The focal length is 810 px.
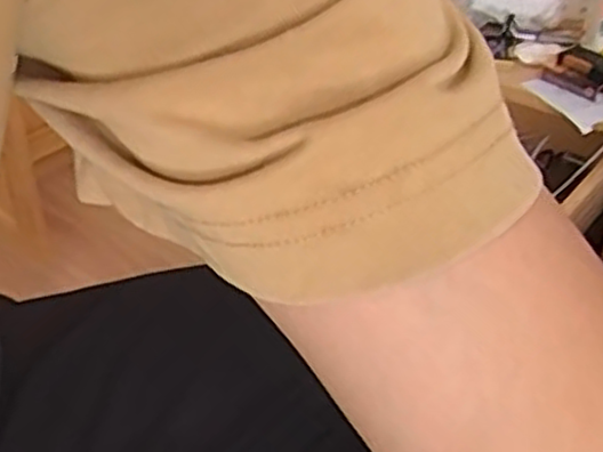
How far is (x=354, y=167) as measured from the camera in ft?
0.529

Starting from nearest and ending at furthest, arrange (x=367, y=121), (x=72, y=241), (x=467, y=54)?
(x=367, y=121) → (x=467, y=54) → (x=72, y=241)

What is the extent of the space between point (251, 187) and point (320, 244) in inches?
0.72

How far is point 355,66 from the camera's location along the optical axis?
0.162 m

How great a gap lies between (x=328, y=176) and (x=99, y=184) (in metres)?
0.096

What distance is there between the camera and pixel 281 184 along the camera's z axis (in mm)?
163

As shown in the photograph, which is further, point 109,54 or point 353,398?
point 353,398

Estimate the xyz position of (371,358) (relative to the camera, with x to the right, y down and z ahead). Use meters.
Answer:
(0.015, 0.029, 0.173)

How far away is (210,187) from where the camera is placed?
169 mm

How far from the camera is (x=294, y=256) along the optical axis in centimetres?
16.9

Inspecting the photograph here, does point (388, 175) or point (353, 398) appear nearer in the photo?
point (388, 175)

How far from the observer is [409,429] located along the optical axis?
17.4 cm

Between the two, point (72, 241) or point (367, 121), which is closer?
point (367, 121)

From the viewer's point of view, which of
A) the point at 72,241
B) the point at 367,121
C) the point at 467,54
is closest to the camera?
the point at 367,121

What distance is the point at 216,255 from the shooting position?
18.6 cm

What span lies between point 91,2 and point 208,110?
0.101 feet

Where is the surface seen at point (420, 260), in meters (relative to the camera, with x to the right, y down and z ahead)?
(0.024, 0.007, 0.165)

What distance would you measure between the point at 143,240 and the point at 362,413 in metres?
0.330

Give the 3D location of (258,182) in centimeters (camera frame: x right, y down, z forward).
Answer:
(-0.9, -0.9, 16.4)

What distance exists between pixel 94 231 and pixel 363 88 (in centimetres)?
35.2

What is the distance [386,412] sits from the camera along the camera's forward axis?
6.95 inches

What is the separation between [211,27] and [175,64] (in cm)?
1.1

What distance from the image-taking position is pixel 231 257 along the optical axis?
0.591ft
